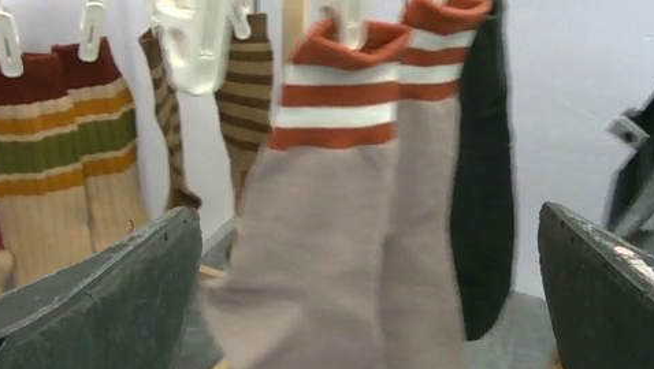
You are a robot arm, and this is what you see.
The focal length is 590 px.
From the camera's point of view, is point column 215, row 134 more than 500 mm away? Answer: Yes
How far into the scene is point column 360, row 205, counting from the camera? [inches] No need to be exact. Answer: 12 in
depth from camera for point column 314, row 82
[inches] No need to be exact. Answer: 10 in
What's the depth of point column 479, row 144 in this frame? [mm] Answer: 352 mm
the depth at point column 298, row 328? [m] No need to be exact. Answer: 0.31 m
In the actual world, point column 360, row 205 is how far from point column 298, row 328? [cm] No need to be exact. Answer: 7 cm
